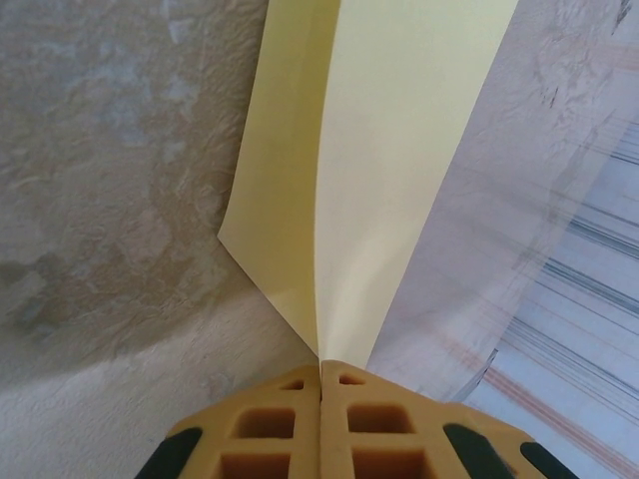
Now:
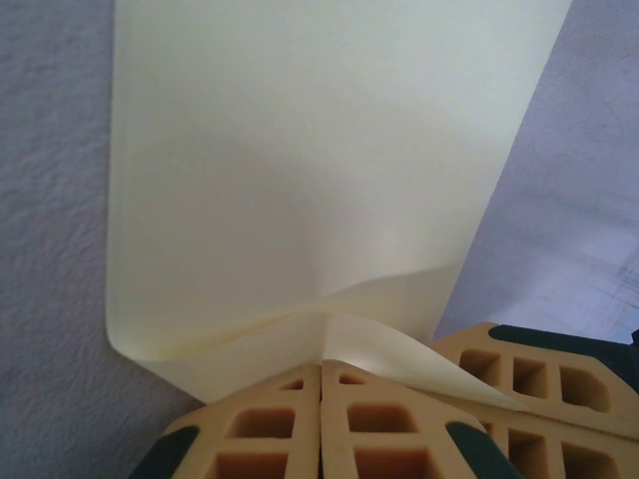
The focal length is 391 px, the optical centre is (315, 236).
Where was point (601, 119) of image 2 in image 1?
[464, 179]
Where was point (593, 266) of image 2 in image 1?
[481, 274]
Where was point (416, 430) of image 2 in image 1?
on the gripper
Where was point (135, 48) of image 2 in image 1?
out of view
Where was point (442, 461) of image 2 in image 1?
on the gripper
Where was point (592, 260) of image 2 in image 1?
[479, 270]
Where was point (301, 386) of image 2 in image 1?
on the gripper
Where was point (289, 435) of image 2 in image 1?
on the gripper
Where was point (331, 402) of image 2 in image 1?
on the gripper
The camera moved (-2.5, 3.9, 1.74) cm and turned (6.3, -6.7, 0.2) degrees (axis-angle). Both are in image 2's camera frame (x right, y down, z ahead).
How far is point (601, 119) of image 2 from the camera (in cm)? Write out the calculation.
Match in image 1: (464, 179)
Lens distortion: small
Corrected for the turn = (464, 179) rotated by (-6.3, 6.7, -0.2) degrees = (517, 220)
Parallax in y = 220 - 119 = 101 px
Pixels from centre = 220 - 236 = -16 px
Depth = (focal length * move down - pixels from centre * move ahead) / parallax = (391 * 3.9 - (-16) * 1.74) / 101 = (1524.9 - (-27.84)) / 101 = 1552.74 / 101 = 15.4 cm
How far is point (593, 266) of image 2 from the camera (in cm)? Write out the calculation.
Match in image 1: (481, 274)
Lens distortion: small
Corrected for the turn = (481, 274) rotated by (-6.3, 6.7, -0.2) degrees = (542, 321)
Parallax in y = 321 - 266 = 55 px
Pixels from centre = 321 - 236 = 85 px
Depth = (focal length * move down - pixels from centre * move ahead) / parallax = (391 * 3.9 - 85 * 1.74) / 55 = (1524.9 - 147.9) / 55 = 1377 / 55 = 25.0 cm
